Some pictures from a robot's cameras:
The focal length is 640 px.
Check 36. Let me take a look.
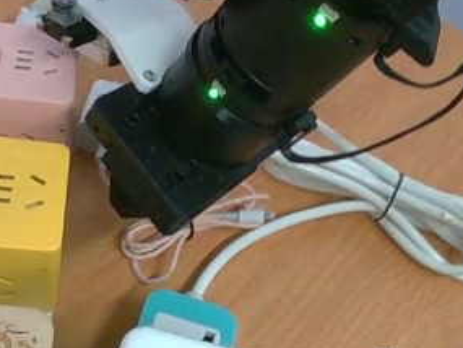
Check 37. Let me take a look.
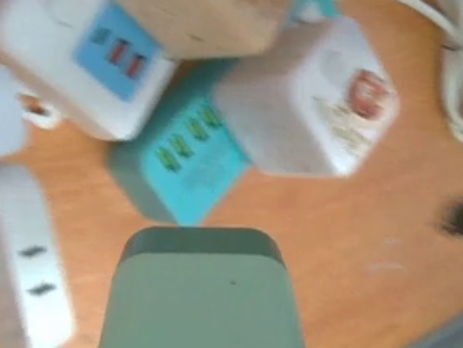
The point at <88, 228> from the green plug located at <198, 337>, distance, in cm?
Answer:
about 23.9 centimetres
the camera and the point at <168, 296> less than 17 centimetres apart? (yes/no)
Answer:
yes
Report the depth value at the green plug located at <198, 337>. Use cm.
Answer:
about 7.4 centimetres
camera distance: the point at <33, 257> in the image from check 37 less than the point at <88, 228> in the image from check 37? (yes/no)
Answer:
yes
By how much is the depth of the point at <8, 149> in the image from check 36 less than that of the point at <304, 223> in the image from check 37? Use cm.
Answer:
12.4 centimetres
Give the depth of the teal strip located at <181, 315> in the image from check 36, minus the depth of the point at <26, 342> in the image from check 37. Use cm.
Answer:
12.2 centimetres
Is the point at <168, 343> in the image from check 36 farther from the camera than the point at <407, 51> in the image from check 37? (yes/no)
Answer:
no
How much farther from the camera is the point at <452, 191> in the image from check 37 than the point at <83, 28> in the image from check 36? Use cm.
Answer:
22.2 centimetres
